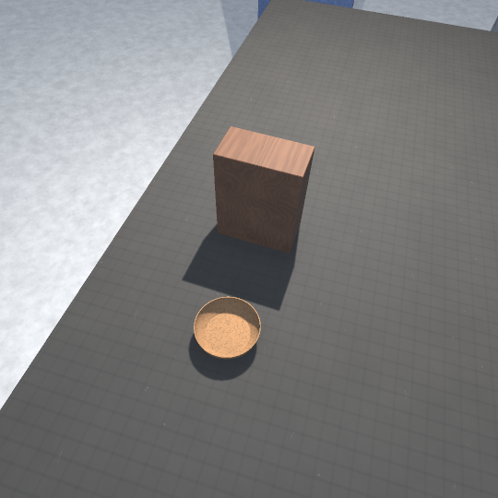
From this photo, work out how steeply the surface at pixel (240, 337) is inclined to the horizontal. 0°
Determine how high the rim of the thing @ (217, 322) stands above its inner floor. 2.2 cm
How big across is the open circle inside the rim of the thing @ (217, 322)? 8.9 cm
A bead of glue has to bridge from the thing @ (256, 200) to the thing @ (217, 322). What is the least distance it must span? 12.2 cm
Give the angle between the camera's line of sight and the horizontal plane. 53°
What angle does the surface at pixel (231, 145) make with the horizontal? 0°
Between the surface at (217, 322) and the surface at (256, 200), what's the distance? 18.6 cm
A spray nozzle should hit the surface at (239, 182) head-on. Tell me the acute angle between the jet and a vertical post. 90°
